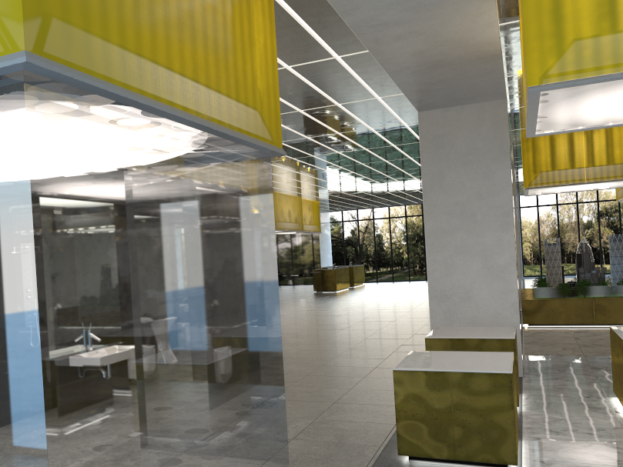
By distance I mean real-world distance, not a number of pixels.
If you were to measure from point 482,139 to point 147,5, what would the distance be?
9.86 m

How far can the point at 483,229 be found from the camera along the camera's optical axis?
14000 mm

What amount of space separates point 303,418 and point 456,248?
5.31 m

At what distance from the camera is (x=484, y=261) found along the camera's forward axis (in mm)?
13992

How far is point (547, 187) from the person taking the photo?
21245 mm

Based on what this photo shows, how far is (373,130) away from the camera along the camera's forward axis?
1947cm

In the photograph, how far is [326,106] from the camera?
610 inches

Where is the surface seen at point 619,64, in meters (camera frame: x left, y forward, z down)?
(-2.85, 7.21, -1.60)

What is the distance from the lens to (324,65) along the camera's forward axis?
12.0 meters

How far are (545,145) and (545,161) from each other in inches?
19.3

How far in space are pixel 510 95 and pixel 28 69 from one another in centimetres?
1397

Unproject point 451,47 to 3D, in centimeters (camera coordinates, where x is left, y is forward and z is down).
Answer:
(-187, 995, -257)

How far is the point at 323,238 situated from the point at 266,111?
1781 inches

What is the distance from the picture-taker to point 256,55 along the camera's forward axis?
775cm

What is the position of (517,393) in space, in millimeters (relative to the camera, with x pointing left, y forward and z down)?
(-3033, 10843, 2450)

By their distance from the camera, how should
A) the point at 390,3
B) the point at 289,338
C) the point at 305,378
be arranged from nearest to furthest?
1. the point at 390,3
2. the point at 305,378
3. the point at 289,338

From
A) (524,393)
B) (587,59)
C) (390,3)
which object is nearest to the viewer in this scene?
(587,59)

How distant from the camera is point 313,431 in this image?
9732 millimetres

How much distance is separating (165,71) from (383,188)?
32302 mm

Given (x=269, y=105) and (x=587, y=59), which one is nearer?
(x=587, y=59)

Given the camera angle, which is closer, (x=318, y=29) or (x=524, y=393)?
(x=318, y=29)

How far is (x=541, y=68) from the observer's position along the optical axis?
7.39 meters

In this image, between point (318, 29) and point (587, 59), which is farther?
point (318, 29)
